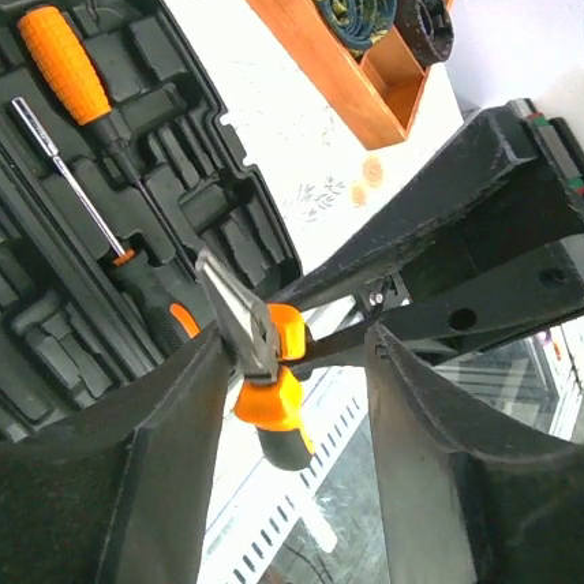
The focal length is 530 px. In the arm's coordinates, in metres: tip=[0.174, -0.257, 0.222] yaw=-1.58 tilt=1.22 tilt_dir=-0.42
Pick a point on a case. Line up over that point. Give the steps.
Case: pixel (2, 328)
Spot straight below the gripper: (269, 331)
Gap right in the picture ≈ -0.011 m
Gap up in the picture ≈ 0.005 m
Picture right, in the arm's axes = (cos(yaw), sin(yaw)) = (cos(-1.58), sin(-1.58)) = (-0.009, -1.000)
Picture up, in the arm's axes = (-sin(yaw), cos(yaw)) = (1.000, -0.009)
Move = gap right × picture right + gap up × picture up = -0.011 × (-0.009, -1.000) + 0.005 × (1.000, -0.009) = (0.005, 0.011) m
Goal = tip + move = (0.174, -0.257) + (0.005, 0.011) = (0.179, -0.246) m
Length of the move = √(0.005² + 0.011²) = 0.012 m
Lined up before the move (within 0.02 m)? 0.012 < 0.02, so yes
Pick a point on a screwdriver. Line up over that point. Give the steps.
Screwdriver: pixel (172, 325)
Spot straight below the gripper: (269, 331)
Gap right in the picture ≈ 0.077 m (as if seen from straight overhead; perspective puts the point's pixel left of the landing spot)
Gap up in the picture ≈ 0.009 m
Picture right, in the arm's axes = (cos(yaw), sin(yaw)) = (cos(-1.58), sin(-1.58)) = (-0.009, -1.000)
Picture up, in the arm's axes = (-sin(yaw), cos(yaw)) = (1.000, -0.009)
Move = gap right × picture right + gap up × picture up = 0.077 × (-0.009, -1.000) + 0.009 × (1.000, -0.009) = (0.008, -0.077) m
Goal = tip + move = (0.174, -0.257) + (0.008, -0.077) = (0.182, -0.334) m
Length of the move = √(0.008² + (-0.077)²) = 0.077 m
Lined up before the move (within 0.02 m)? 0.077 ≥ 0.02, so no
